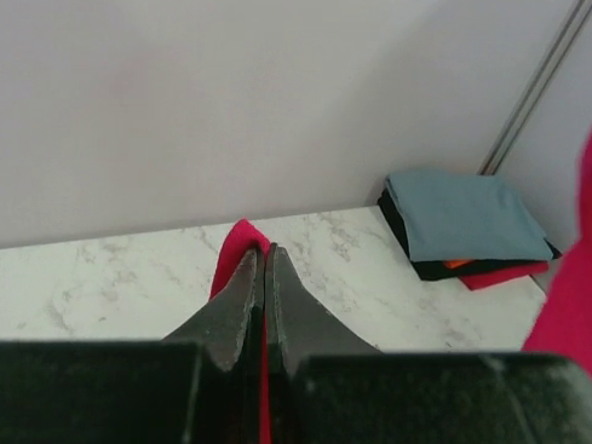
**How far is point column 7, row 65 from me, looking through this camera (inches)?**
Approximately 22.6 inches.

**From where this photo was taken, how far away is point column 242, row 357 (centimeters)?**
I'd estimate 6.9 centimeters.

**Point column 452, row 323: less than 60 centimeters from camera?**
No

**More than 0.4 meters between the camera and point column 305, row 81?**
Yes

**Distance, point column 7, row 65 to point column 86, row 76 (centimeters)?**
It's about 9.5 centimeters.

